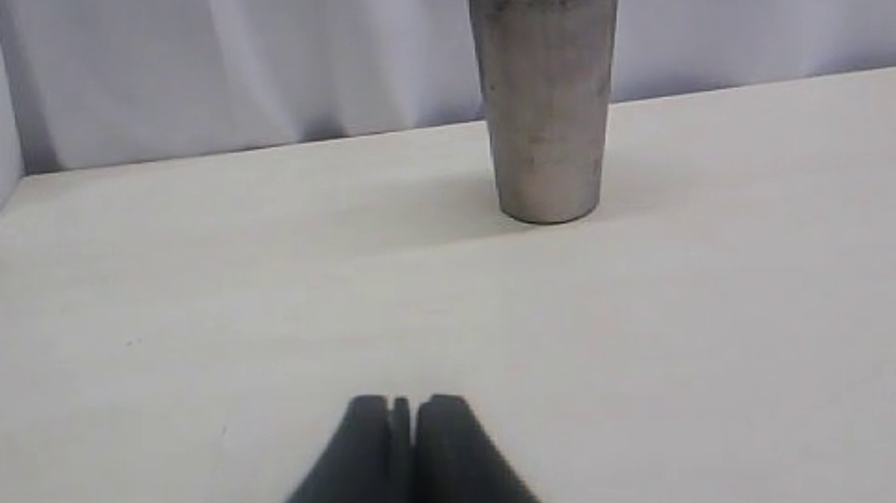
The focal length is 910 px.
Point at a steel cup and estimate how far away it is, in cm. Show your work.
Position in the image: (543, 79)
Opposite edges: (479, 75), (609, 88)
Apparent size = √((609 − 479)² + (88 − 75)²) = 131 px
Actual size ≈ 7.3 cm
Depth = focal length × actual size / apparent size = 910 × 7.3 / 131 = 50.7 cm
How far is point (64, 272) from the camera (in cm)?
56.6
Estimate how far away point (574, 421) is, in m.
0.40
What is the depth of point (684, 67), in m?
0.69
